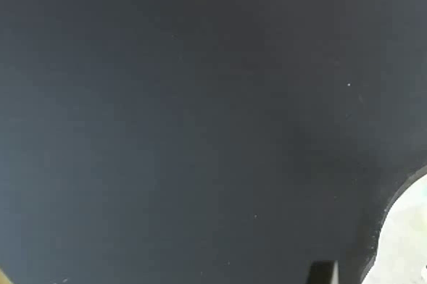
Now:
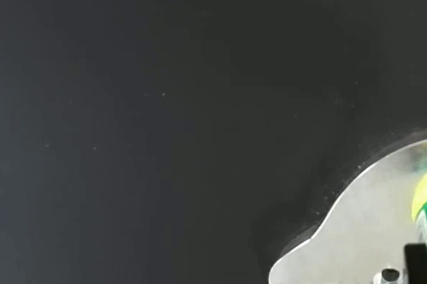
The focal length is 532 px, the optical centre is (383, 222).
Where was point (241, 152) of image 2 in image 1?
[312, 229]
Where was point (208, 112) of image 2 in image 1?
[284, 215]
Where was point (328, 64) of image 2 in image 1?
[342, 159]
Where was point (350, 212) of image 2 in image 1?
[391, 240]
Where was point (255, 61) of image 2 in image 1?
[300, 175]
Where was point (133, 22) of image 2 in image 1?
[223, 183]
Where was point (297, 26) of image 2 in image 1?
[316, 145]
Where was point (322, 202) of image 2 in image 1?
[373, 239]
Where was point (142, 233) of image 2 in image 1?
out of view
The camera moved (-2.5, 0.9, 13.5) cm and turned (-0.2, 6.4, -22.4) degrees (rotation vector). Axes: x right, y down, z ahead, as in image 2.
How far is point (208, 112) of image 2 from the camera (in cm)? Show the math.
In image 1: (284, 215)
Lens distortion: small
Without the rotation = (284, 215) rotated by (0.2, -6.4, 22.4) degrees = (233, 163)
Shift in y = 163 - 112 = 51 px
Pixels from centre = 163 - 222 = -59 px
Depth = (focal length * move down - pixels from centre * move ahead) / shift = (532 * 0.9 - (-59) * 13.5) / 51 = (478.8 - (-796.5)) / 51 = 1275.3 / 51 = 25.0 cm
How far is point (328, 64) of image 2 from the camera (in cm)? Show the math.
In image 1: (342, 159)
Lens distortion: small
Without the rotation = (342, 159) rotated by (0.2, -6.4, 22.4) degrees = (311, 134)
Shift in y = 134 - 64 = 70 px
Pixels from centre = 134 - 222 = -88 px
Depth = (focal length * move down - pixels from centre * move ahead) / shift = (532 * 0.9 - (-88) * 13.5) / 70 = (478.8 - (-1188)) / 70 = 1666.8 / 70 = 23.8 cm
